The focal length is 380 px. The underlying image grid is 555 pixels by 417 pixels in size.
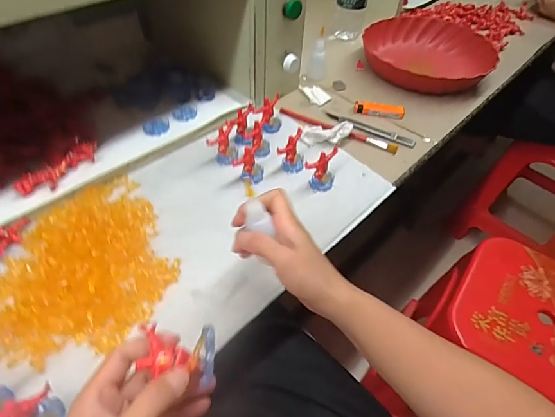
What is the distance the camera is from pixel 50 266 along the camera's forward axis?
0.39 m

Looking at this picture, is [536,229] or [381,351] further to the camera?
[536,229]

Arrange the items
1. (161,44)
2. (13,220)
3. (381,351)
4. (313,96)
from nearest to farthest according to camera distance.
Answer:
(381,351)
(13,220)
(313,96)
(161,44)

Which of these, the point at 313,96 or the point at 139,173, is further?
the point at 313,96

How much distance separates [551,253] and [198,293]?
1.23m

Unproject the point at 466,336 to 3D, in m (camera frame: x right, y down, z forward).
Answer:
(0.320, 0.216, 0.646)

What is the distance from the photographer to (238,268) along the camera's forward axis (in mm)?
423

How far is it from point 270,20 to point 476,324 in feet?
1.95

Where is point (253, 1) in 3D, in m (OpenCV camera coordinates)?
(-0.032, -0.277, 0.512)

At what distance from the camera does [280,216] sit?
13.39 inches

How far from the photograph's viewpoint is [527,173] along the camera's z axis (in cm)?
147.2

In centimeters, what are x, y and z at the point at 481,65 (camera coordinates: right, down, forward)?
(37.9, -26.6, 70.9)

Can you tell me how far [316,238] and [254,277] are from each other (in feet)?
0.32

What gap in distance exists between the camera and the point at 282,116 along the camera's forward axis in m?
0.62

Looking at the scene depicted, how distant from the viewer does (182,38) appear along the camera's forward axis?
2.446ft

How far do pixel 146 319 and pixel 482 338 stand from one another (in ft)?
1.82

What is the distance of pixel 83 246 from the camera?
408 millimetres

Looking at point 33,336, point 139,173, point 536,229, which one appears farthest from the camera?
point 536,229

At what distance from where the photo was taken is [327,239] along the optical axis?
46.3 cm

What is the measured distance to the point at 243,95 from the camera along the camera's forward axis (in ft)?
2.03

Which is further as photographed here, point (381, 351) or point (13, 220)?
point (13, 220)

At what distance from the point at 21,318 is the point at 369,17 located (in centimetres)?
84.8

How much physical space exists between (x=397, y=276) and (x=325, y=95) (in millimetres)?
832
